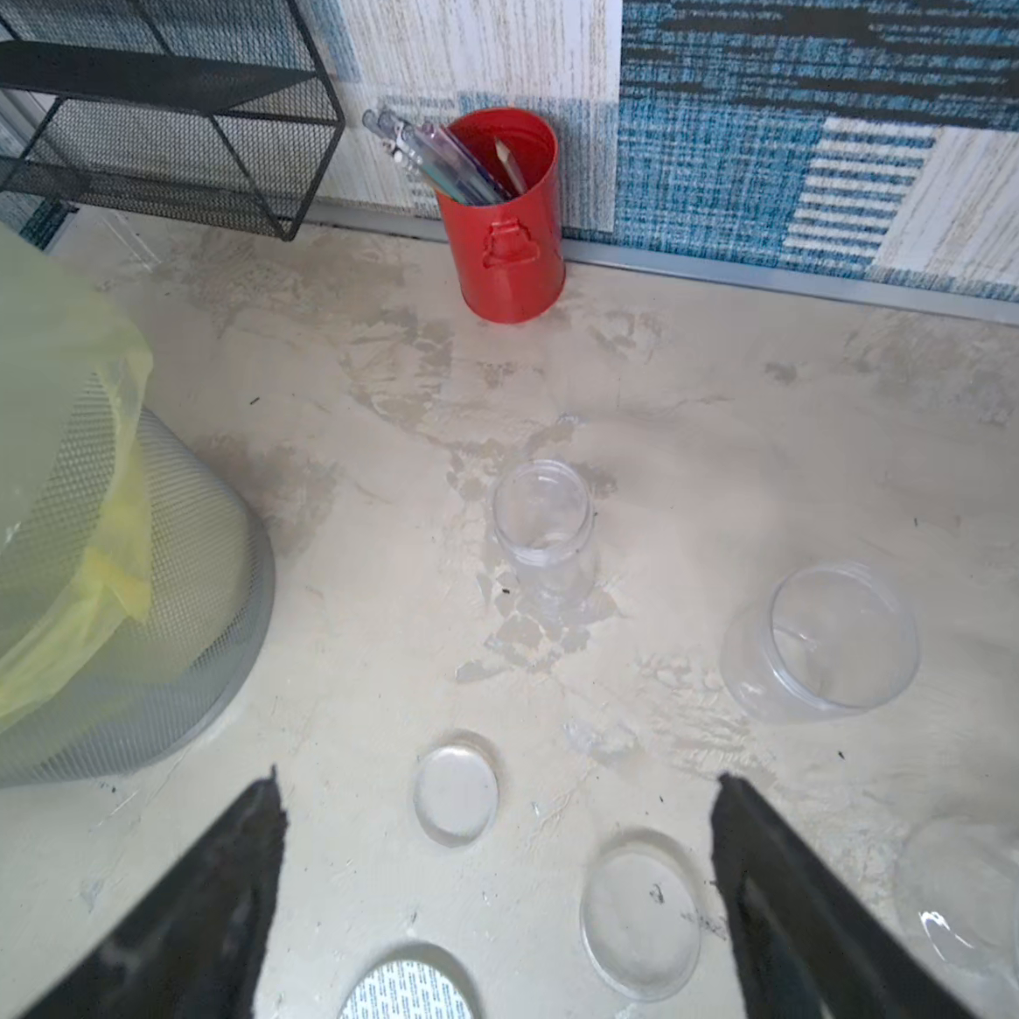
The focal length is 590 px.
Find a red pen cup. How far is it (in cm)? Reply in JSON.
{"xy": [504, 240], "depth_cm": 42.7}
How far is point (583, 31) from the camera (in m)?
0.401
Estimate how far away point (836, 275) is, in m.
0.488
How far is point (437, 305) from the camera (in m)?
0.520
